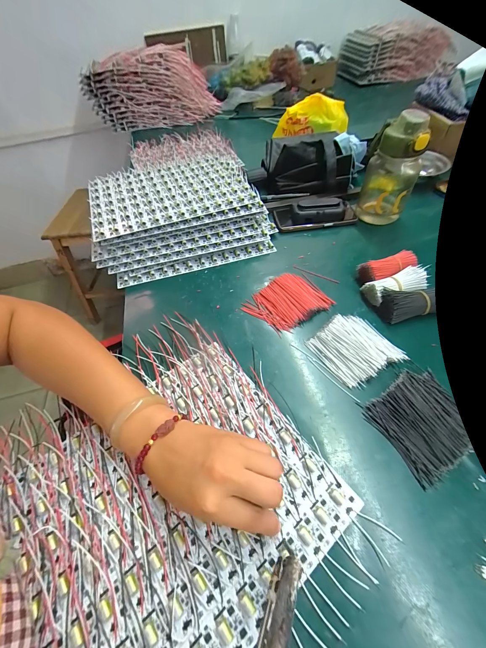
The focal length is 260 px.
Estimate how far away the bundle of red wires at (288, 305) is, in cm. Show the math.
Edge pixels: (241, 310), (335, 302)
True span ≈ 14.7 cm
Apparent span = √((335 − 241)² + (310 − 302)²) = 94 px
Distance from the camera = focal length × true span / apparent span = 260 × 14.7 / 94 = 40.7 cm
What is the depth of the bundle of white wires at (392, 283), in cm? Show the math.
Edge pixels: (364, 297), (427, 274)
True span ≈ 10.3 cm
Apparent span = √((427 − 364)² + (297 − 274)²) = 67 px
Distance from the camera = focal length × true span / apparent span = 260 × 10.3 / 67 = 40.0 cm
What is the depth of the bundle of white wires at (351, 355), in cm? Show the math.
Edge pixels: (330, 319), (379, 372)
True span ≈ 9.6 cm
Apparent span = √((379 − 330)² + (372 − 319)²) = 72 px
Distance from the camera = focal length × true span / apparent span = 260 × 9.6 / 72 = 34.7 cm
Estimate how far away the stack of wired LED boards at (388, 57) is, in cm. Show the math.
Edge pixels: (337, 58), (454, 47)
True span ≈ 43.4 cm
Apparent span = √((454 − 337)² + (58 − 47)²) = 118 px
Distance from the camera = focal length × true span / apparent span = 260 × 43.4 / 118 = 95.6 cm
